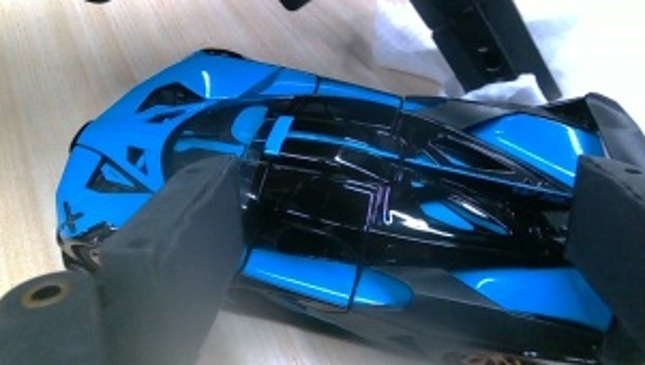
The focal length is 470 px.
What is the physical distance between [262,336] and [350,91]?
0.219 ft

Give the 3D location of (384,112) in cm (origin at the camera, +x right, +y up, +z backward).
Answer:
(1.6, 1.8, -11.6)

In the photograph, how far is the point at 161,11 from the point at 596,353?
0.190m

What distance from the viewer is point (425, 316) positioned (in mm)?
94

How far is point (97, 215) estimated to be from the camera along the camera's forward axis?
10.4cm

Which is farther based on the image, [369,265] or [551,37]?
[551,37]

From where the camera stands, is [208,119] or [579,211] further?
[208,119]

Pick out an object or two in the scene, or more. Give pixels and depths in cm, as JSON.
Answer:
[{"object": "blue toy car", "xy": [361, 222], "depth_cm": 9.9}]

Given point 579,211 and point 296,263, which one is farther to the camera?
point 296,263

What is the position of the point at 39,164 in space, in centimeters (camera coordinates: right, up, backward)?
(-8.7, 0.6, -15.2)

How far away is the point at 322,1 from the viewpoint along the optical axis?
19.4cm

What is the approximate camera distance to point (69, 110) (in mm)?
164

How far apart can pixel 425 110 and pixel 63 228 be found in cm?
9.0

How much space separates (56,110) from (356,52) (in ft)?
0.349

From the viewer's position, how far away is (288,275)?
0.102 meters

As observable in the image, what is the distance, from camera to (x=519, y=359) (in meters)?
0.091

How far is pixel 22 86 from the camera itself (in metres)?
0.171

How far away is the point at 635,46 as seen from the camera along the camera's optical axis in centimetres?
17.2
